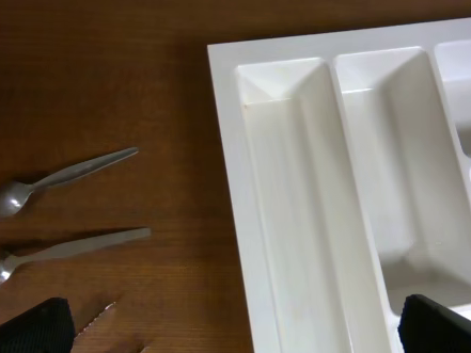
If we only count the gripper's forward direction, how far is the spoon at pixel 6,201 from the fingertips? A rough figure will do. Answer: 17 centimeters
Exercise: find the lateral displacement from the fingertips to the spoon at pixel 6,201. A rough figure will do. Answer: 18 centimeters to the left
